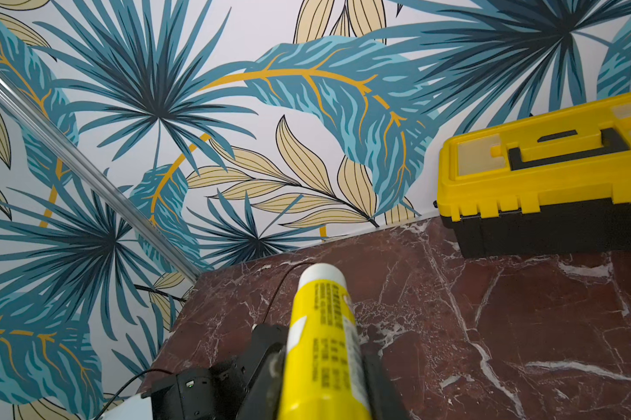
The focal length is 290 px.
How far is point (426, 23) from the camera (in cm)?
50.8
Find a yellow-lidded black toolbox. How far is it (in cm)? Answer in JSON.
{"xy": [619, 173], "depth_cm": 37.6}
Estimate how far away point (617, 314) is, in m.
0.408
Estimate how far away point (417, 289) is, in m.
0.578
